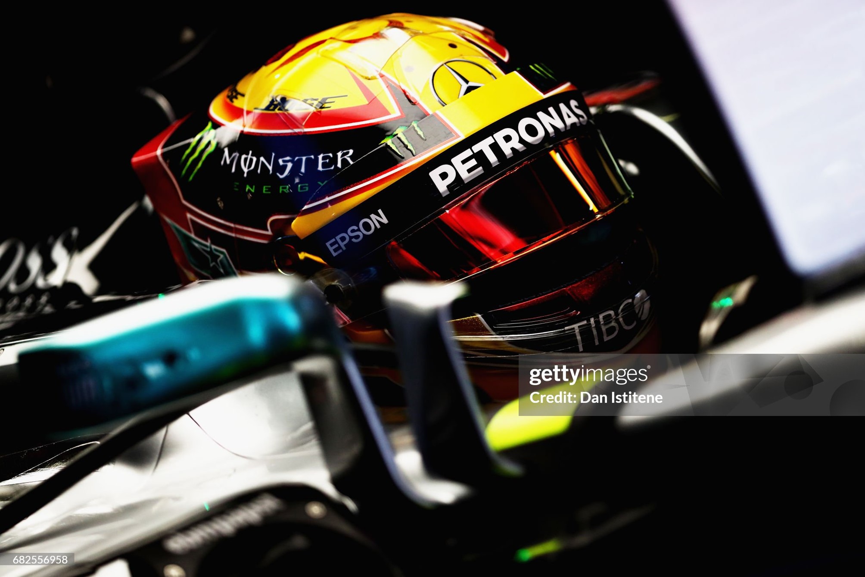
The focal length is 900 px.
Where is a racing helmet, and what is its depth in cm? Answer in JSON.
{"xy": [413, 186], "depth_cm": 51.7}
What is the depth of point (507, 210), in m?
0.529
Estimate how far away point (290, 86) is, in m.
0.562
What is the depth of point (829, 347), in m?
0.377
